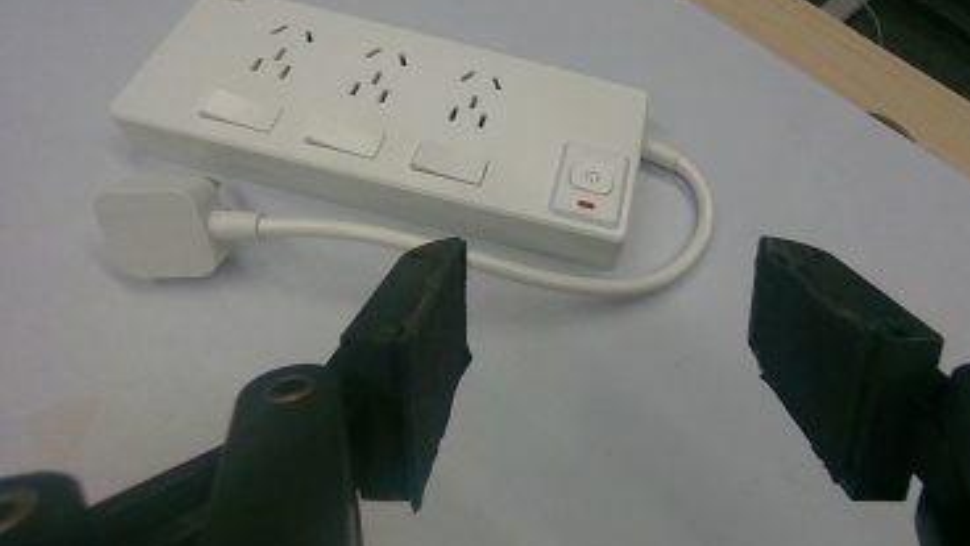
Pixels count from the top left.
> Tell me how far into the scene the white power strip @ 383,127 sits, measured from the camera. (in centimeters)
24.2 centimeters.
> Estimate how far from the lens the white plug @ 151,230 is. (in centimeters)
20.3 centimeters.
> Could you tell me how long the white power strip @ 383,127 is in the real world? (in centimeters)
21.4 centimeters.
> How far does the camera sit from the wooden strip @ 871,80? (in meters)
0.372 meters.
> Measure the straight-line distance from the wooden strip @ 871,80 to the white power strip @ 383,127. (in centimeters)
31.2 centimeters.
